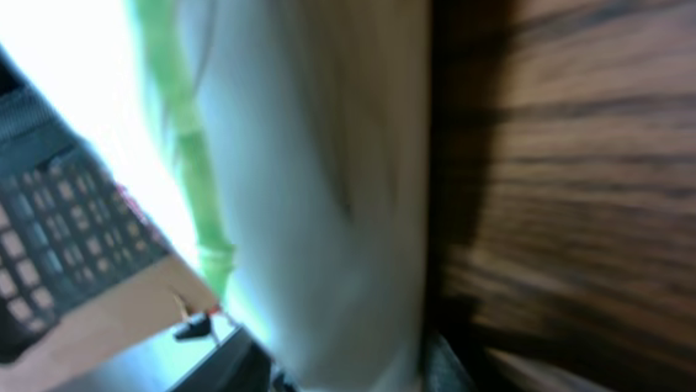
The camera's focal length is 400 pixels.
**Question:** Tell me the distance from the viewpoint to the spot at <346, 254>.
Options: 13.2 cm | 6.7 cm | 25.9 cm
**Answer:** 6.7 cm

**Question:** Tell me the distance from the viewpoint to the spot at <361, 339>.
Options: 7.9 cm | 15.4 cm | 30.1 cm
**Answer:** 7.9 cm

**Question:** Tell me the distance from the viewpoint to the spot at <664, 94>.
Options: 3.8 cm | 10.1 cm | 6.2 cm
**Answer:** 3.8 cm

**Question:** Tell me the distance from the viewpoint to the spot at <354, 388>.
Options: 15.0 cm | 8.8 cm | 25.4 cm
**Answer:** 8.8 cm

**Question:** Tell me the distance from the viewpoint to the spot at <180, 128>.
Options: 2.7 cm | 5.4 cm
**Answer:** 5.4 cm

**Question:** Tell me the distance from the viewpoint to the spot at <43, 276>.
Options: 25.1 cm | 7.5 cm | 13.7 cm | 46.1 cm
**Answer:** 46.1 cm

